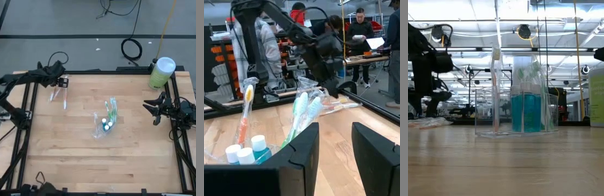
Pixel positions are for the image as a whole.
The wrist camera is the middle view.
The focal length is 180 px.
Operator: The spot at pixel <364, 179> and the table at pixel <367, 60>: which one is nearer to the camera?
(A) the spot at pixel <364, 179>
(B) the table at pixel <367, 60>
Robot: (A)
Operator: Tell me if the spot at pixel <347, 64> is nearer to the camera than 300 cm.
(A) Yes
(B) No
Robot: (A)
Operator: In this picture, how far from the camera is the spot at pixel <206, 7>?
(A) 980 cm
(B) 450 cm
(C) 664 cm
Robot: (B)
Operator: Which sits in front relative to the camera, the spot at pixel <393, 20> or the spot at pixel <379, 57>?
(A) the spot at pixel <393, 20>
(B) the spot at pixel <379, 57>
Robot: (A)
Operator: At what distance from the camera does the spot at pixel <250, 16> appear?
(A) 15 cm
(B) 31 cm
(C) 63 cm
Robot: (C)
